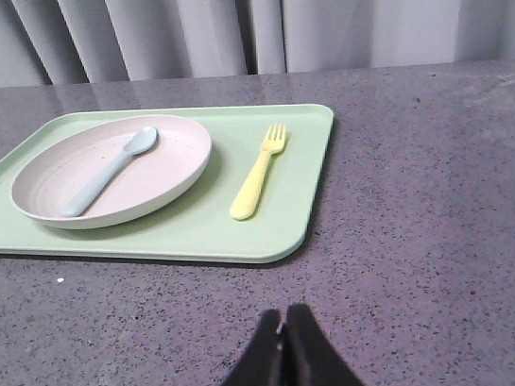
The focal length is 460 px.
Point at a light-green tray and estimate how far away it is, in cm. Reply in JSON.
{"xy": [193, 228], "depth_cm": 40.6}
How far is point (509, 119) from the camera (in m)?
0.485
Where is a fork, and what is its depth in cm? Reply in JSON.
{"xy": [243, 207], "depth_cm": 41.0}
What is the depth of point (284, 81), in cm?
64.9
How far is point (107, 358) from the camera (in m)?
0.312
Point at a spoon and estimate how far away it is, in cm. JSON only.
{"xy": [146, 137], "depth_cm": 52.9}
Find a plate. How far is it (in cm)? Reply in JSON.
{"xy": [159, 175], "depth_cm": 47.7}
